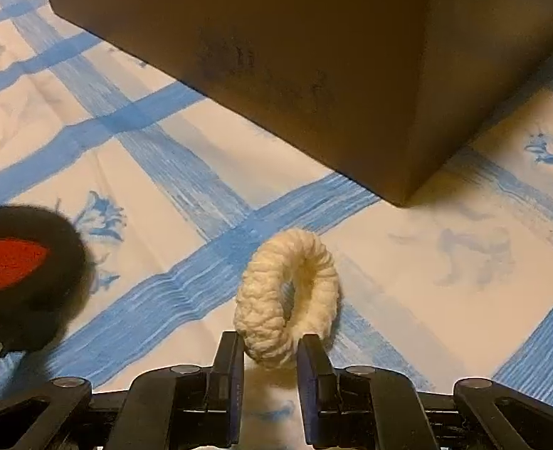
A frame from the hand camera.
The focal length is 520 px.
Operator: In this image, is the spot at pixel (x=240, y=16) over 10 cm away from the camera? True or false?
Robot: true
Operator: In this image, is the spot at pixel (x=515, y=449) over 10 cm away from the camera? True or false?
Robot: false
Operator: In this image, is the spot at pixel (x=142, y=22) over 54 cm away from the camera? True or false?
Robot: false
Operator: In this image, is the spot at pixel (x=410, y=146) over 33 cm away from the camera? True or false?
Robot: false
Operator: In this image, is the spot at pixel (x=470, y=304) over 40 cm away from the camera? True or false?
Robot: false
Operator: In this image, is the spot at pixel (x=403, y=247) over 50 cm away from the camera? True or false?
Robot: false
